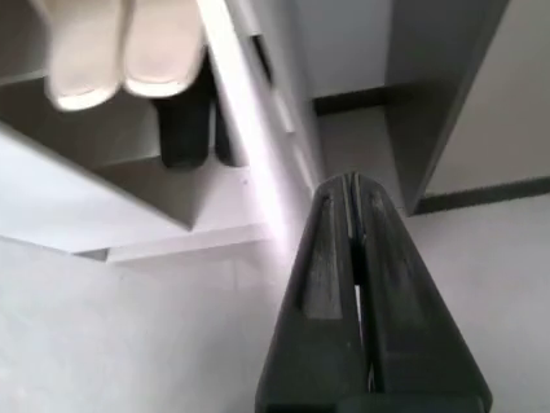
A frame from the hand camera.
1. is the spot at pixel (x=165, y=268) behind the spot at pixel (x=80, y=82) depth-wise
yes
2. What's the depth to the spot at pixel (x=113, y=369)?
approx. 110.7 centimetres
3. Which one is deeper in the image, the spot at pixel (x=408, y=97) or the spot at pixel (x=130, y=56)?
the spot at pixel (x=408, y=97)
